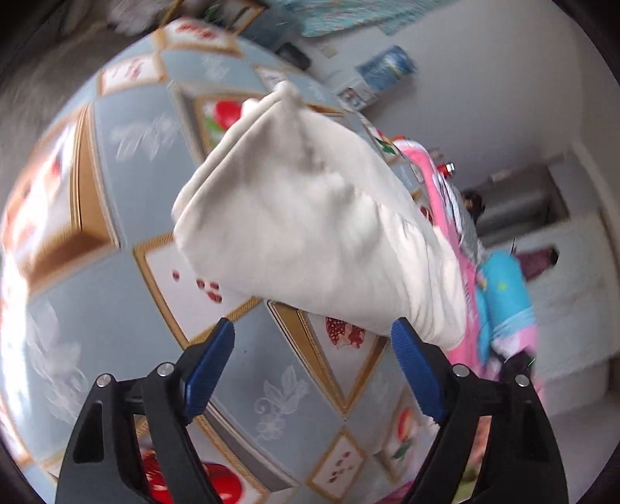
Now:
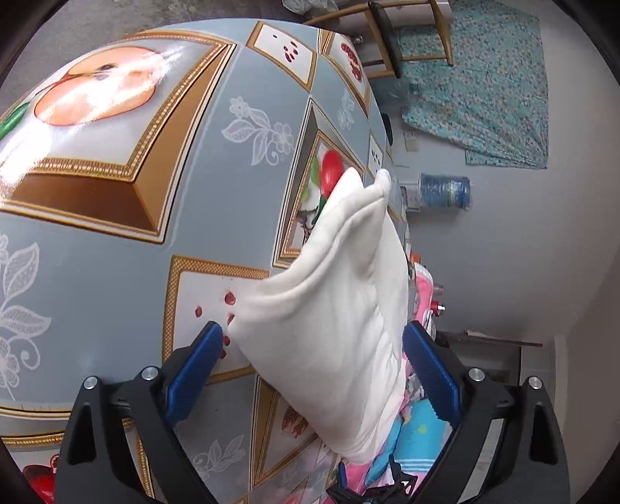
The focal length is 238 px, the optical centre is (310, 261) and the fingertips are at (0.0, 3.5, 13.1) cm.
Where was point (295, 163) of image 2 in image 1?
[187, 131]
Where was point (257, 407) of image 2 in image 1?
[288, 333]
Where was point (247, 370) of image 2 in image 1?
[253, 301]
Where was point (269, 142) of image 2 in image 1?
[156, 135]
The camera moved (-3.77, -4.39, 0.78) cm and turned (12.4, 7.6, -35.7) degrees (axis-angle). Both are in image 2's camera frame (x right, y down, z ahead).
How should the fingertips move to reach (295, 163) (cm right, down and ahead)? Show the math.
In image 1: (187, 131)
Lens distortion: large, but it has little effect on this depth
Without the rotation = (187, 131) rotated by (-12.4, -7.6, 35.7) degrees = (244, 133)
Shift in x = 244 - 295 = -51 px
Pixels from centre = 244 - 310 = -66 px
Depth = (focal length * move right - pixels from centre * move ahead) / shift = (238 * (-3.77) - (-66) * 0.78) / (-51) = (-897.26 - (-51.48)) / (-51) = -845.78 / (-51) = 16.6 cm
Right of the camera: about -1.1 cm
Down from the camera: about -7.3 cm
From the fingertips = (right, down, depth) - fingertips = (-1.1, -7.3, 16.6) - (0.0, 3.5, 13.1) = (-1.1, -10.8, 3.5) cm
Between the fingers? no
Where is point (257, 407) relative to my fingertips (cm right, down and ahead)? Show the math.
In image 1: (288, 333)
Lens distortion: too large to triangulate
Depth by eye: about 14.3 cm
Right of the camera: about -3.8 cm
Down from the camera: about 10.4 cm
From the fingertips = (right, down, depth) - fingertips = (-3.8, 10.4, 14.3) - (0.0, 3.5, 13.1) = (-3.8, 6.9, 1.2) cm
Between the fingers? no
